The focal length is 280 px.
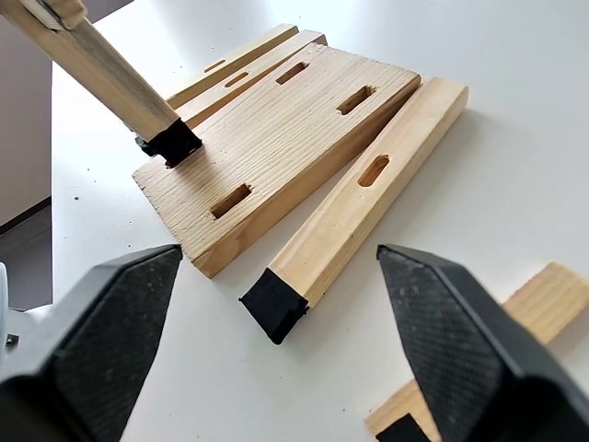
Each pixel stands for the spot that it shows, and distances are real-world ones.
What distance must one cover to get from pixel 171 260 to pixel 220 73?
11.89 inches

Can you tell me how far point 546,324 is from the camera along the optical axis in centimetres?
12.7

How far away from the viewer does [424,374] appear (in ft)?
0.24

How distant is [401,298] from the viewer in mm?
83

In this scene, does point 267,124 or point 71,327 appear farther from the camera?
point 267,124

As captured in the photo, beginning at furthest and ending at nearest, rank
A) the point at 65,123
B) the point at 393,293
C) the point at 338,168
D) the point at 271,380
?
1. the point at 65,123
2. the point at 338,168
3. the point at 271,380
4. the point at 393,293

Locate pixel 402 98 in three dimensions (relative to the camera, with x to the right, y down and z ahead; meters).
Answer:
(0.088, -0.108, 0.219)

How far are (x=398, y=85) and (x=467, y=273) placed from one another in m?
0.20

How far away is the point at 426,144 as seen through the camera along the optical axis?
0.636 feet

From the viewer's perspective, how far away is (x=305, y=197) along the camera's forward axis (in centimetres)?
21.4

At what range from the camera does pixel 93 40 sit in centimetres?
16.7

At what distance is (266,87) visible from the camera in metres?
0.27

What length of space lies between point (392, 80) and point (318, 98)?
0.06 meters

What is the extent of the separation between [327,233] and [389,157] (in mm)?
71

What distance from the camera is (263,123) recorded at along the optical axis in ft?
0.79

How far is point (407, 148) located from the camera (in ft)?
0.63

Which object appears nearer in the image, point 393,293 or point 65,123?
point 393,293

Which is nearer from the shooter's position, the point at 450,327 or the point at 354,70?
the point at 450,327

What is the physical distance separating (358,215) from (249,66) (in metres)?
0.23

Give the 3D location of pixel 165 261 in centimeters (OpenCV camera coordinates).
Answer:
(-3.9, 0.8, 8.9)

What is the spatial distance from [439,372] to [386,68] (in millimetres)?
244

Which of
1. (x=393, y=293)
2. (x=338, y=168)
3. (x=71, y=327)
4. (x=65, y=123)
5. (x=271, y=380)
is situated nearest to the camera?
(x=71, y=327)

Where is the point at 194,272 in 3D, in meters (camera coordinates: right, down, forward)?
(-0.072, 0.027, 0.211)
